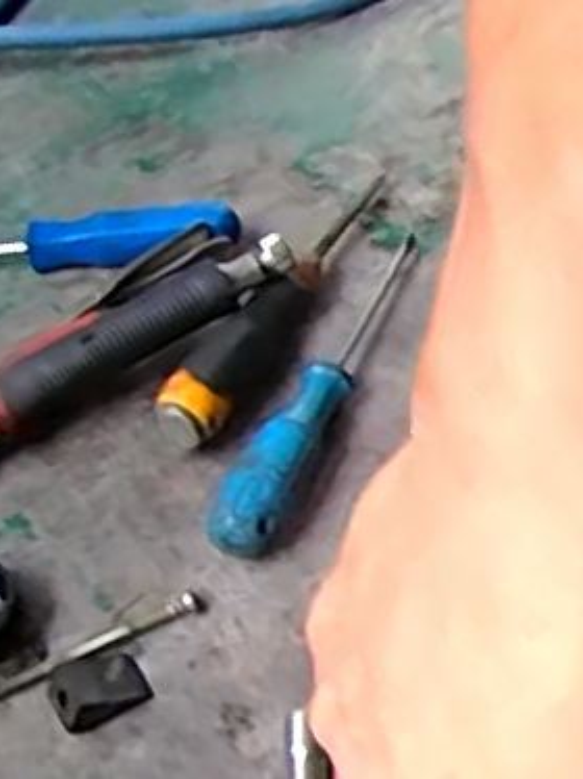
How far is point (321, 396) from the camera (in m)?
0.517
